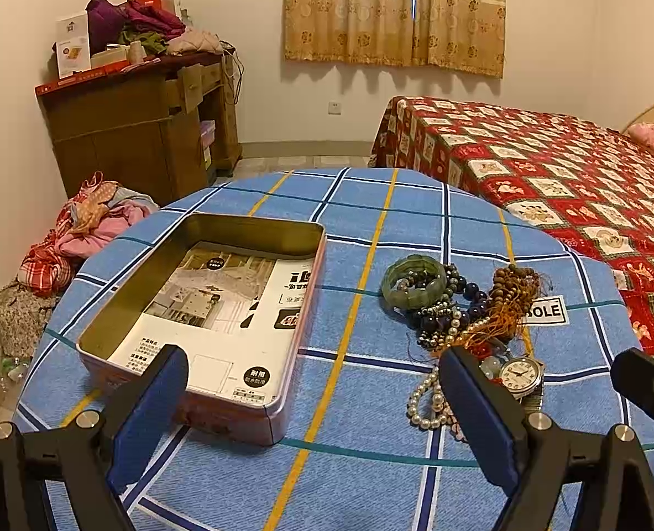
- point column 213, row 115 camera distance: 172 centimetres
- proximity winner point column 306, row 23 vs the tin at column 210, row 310: the tin at column 210, row 310
- measured distance the tin at column 210, row 310 to point column 76, row 40: 130 centimetres
- more distant of point column 493, row 12 / point column 586, row 359: point column 493, row 12
- point column 76, row 40 distance to camera: 79 centimetres
- Euclidean point column 199, row 247–point column 306, row 23: 198 centimetres
